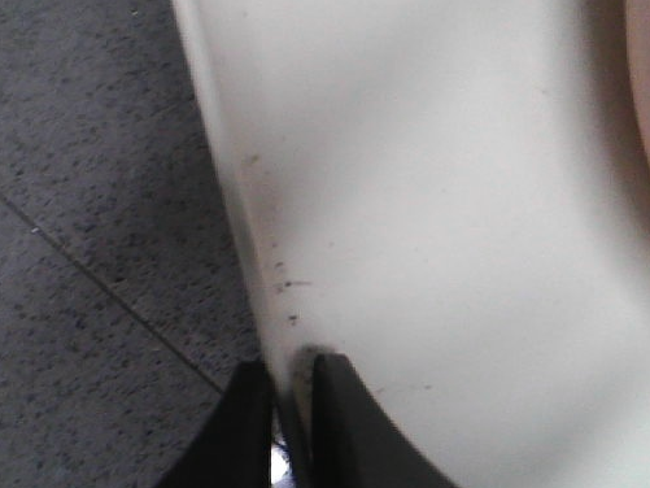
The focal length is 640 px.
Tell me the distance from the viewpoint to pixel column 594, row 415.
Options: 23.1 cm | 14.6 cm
14.6 cm
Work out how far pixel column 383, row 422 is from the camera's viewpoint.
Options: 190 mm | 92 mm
92 mm
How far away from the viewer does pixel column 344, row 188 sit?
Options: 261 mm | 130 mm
130 mm
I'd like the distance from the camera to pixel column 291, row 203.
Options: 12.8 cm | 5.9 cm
12.8 cm
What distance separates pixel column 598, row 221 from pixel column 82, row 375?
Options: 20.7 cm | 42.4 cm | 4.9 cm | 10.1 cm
20.7 cm
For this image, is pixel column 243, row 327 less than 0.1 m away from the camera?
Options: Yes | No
No
